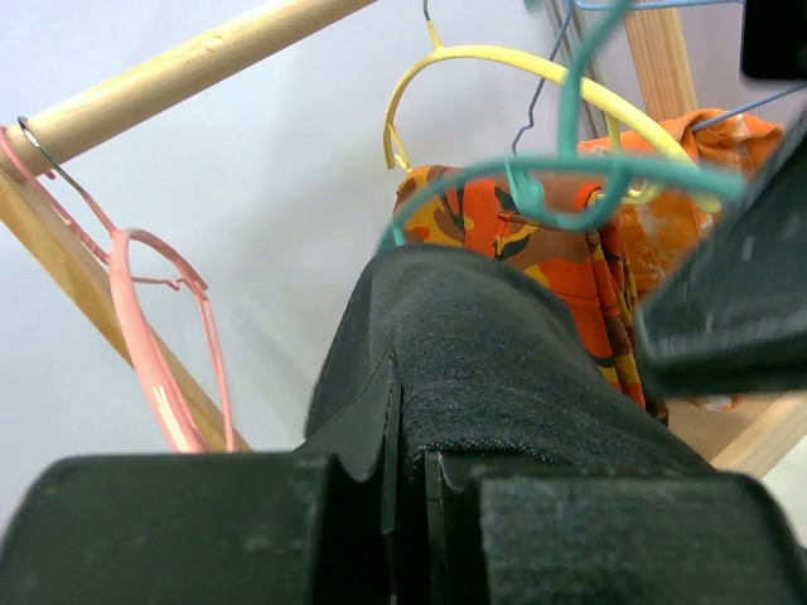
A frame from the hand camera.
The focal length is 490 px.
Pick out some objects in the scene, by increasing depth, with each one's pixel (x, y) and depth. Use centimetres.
- yellow plastic hanger: [617, 110], 26.3 cm
- orange camouflage pants: [590, 272], 35.3 cm
- wooden clothes rack: [750, 439], 48.3 cm

